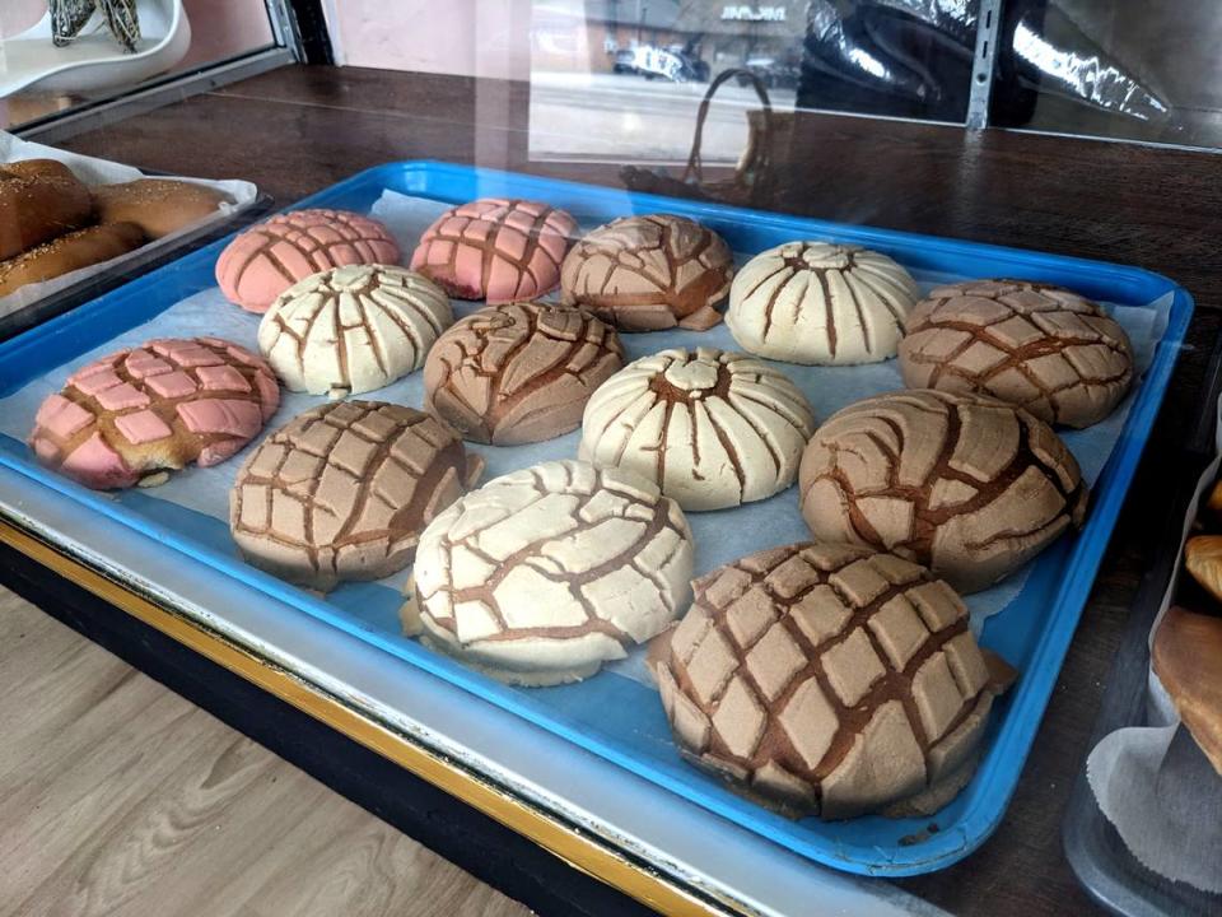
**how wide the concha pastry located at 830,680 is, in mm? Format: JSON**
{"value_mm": 117}

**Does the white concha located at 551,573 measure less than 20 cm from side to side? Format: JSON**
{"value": true}

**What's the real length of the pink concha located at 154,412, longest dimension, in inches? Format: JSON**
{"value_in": 4.6}

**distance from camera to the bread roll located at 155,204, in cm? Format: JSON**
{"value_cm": 81.2}

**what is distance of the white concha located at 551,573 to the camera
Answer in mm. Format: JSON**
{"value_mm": 555}

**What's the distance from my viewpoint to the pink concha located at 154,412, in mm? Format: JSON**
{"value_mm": 676}

